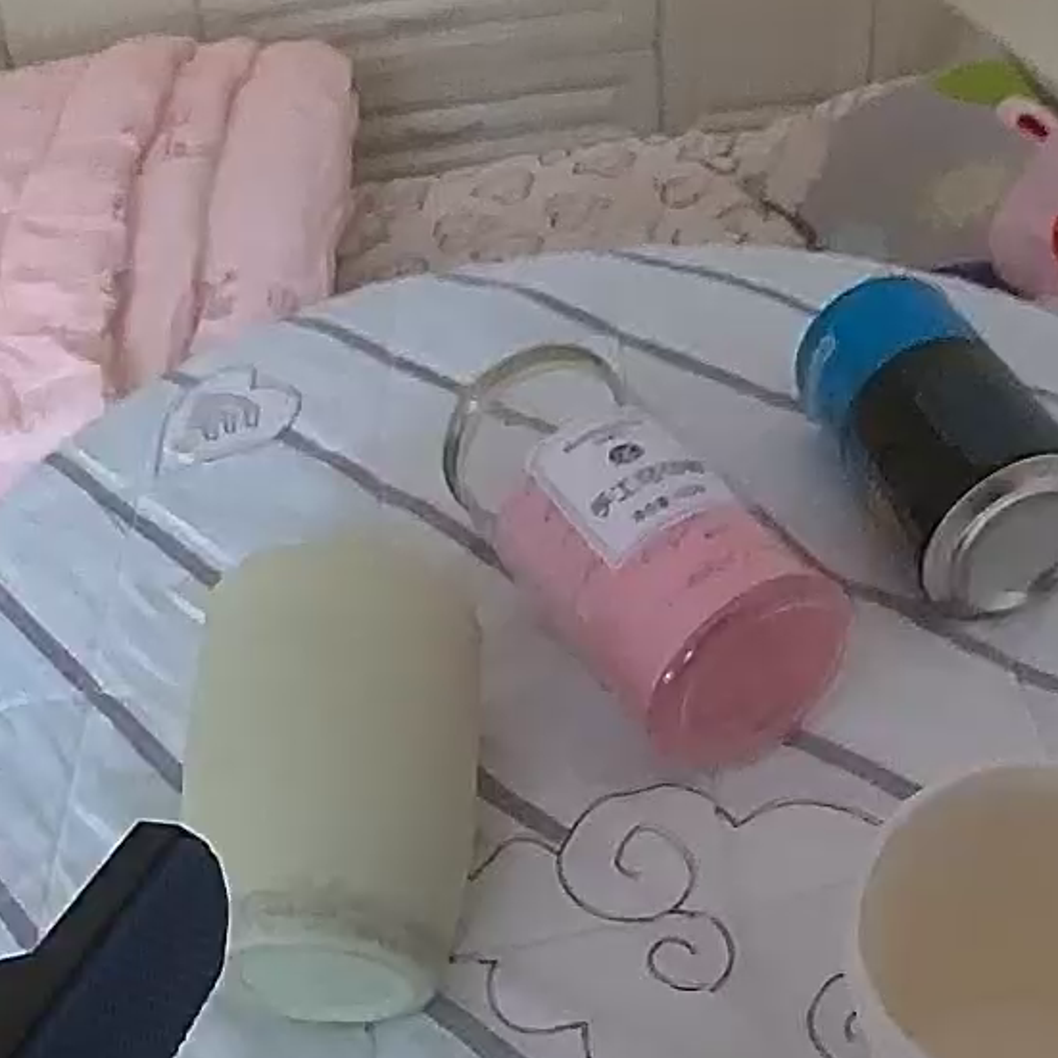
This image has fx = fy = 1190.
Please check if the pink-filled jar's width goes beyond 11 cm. no
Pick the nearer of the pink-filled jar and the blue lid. the pink-filled jar
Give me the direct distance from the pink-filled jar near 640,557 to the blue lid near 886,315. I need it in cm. 14 cm
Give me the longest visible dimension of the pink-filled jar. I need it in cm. 14 cm
